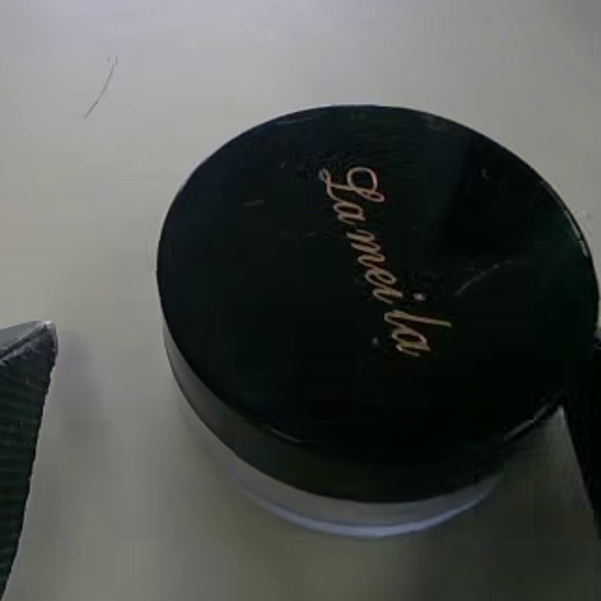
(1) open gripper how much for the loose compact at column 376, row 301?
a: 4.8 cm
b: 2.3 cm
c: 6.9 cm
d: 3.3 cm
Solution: a
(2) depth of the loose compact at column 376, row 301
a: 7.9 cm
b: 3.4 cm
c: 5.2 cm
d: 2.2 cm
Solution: a
